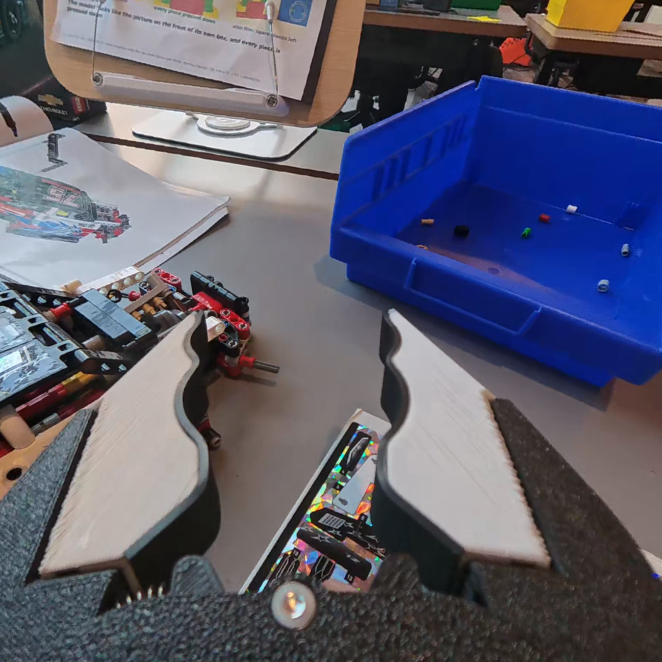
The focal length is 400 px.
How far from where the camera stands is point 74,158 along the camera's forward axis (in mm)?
394

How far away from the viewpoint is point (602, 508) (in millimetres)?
72

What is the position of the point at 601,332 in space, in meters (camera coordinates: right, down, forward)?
(0.142, 0.002, 0.223)

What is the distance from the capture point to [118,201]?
0.374 meters

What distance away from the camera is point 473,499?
71mm

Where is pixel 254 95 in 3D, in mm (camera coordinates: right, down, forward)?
(-81, -238, 410)

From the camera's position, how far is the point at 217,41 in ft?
1.365

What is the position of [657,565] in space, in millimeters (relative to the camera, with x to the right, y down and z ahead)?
(143, 104, 183)

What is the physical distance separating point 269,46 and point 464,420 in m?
0.458

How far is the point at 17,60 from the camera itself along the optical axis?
50.1 cm

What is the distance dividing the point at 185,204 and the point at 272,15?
0.211 meters

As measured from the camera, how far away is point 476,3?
1.637m

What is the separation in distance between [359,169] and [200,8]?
0.986 feet

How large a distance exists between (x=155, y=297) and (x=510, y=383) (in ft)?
0.738

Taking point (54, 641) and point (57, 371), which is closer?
point (54, 641)

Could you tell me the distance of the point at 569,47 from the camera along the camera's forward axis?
4.362 ft

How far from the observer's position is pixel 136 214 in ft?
1.184

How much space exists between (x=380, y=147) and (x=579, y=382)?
0.678ft

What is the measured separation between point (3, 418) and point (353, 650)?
14.5 cm
